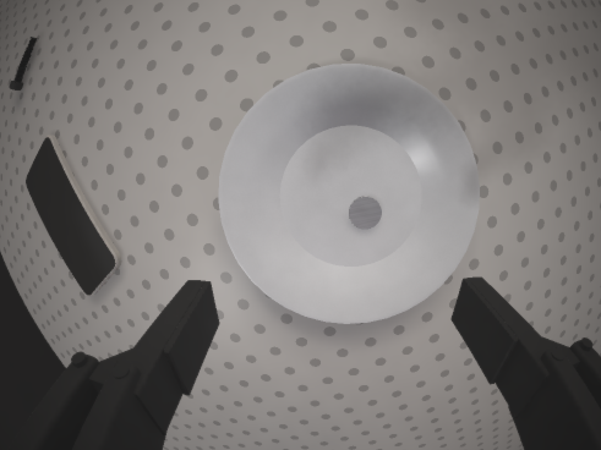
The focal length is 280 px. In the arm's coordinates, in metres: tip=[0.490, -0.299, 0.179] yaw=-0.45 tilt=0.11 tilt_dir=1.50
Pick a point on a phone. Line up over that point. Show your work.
Phone: pixel (70, 219)
Going straight down, the gripper lands at: (333, 237)
Error right in the picture ≈ -0.233 m
Error up in the picture ≈ 0.016 m
Picture right, in the arm's axes = (cos(yaw), sin(yaw)) = (cos(-0.45), sin(-0.45)) = (0.900, -0.435)
Picture up, in the arm's axes = (-sin(yaw), cos(yaw)) = (0.435, 0.900)
Move = error right × picture right + error up × picture up = -0.233 × (0.900, -0.435) + 0.016 × (0.435, 0.900) = (-0.203, 0.116) m
Goal = tip + move = (0.490, -0.299) + (-0.203, 0.116) = (0.287, -0.183) m
Length of the move = √((-0.203)² + 0.116²) = 0.234 m
Lined up already (within 0.02 m)? 0.234 ≥ 0.02, so no
